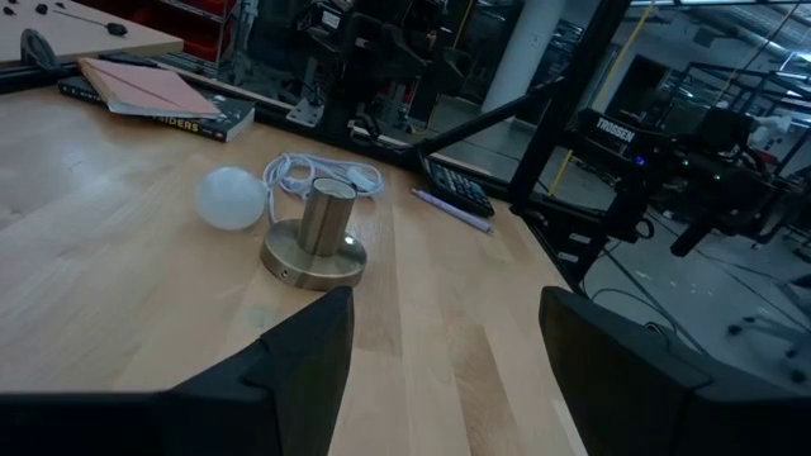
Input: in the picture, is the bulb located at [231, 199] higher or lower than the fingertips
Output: higher
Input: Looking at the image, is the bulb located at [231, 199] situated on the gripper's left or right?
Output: left
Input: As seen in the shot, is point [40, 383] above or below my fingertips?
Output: below
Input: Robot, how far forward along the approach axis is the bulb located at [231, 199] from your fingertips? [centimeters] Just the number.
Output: 24.6
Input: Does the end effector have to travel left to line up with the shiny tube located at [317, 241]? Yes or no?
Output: yes
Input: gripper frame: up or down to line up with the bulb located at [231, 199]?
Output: down
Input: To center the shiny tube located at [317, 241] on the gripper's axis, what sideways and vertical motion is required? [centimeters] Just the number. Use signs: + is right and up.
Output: -9.1, -7.6
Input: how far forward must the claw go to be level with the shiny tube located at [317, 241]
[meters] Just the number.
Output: 0.238
